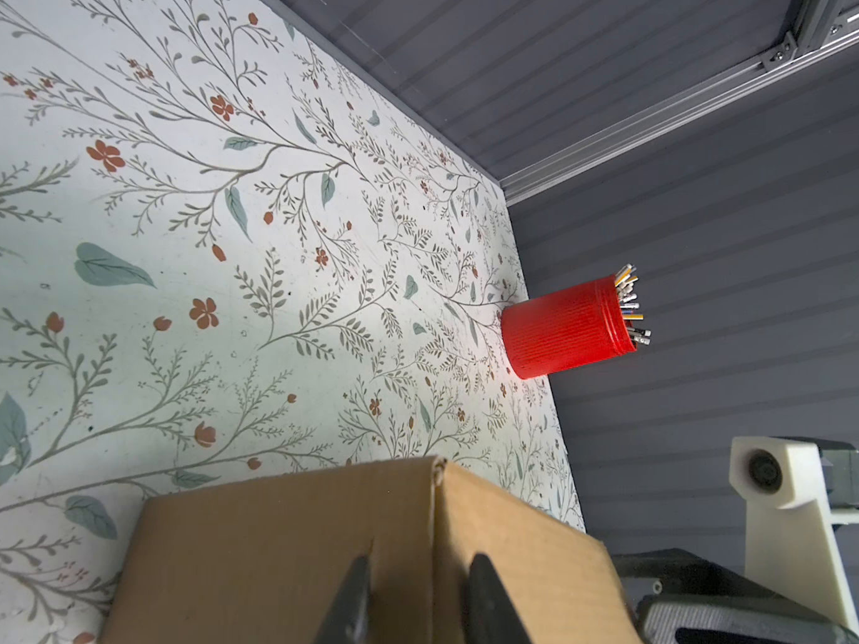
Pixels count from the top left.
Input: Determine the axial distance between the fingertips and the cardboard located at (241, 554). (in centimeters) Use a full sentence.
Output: Ignoring sideways offset, the cardboard located at (241, 554) is ahead of the fingertips along the approach axis by 2.9 cm.
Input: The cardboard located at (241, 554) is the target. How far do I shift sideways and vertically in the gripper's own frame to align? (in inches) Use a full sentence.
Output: To center the cardboard located at (241, 554) on the tool axis, the gripper moves 2.1 in to the left and 1.1 in down.
